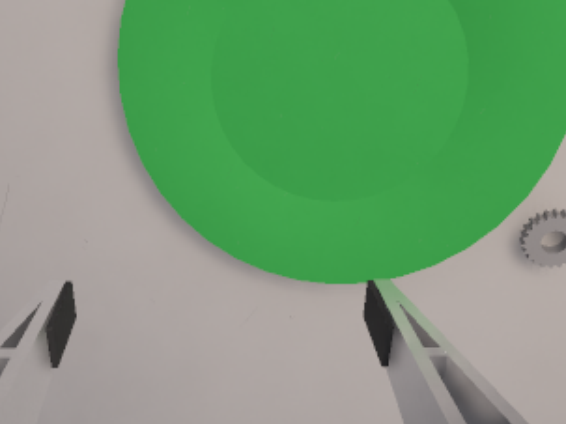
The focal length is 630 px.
- distance camera the gear at (563, 247)
Report lengths in m. Reply in plain English.
- It's about 0.360 m away.
- is the camera less than 0.2 m away from the plate at (352, 49)
- no
- Given 0.2 m, is the surface at (142, 299) nearer the camera than that?
- no
